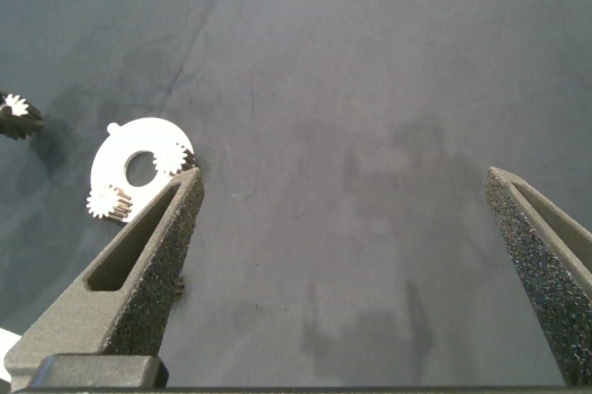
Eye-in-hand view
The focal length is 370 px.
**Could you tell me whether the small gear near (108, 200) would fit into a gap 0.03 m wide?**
No.

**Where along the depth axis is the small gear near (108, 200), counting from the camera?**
About 16.6 in.

